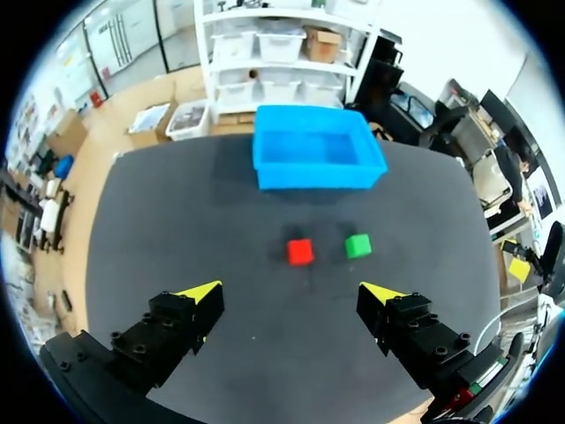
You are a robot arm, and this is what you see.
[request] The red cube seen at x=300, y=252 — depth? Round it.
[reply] 10 inches
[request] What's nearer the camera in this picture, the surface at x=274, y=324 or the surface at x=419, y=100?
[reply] the surface at x=274, y=324
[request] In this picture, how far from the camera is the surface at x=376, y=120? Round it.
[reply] 41 inches
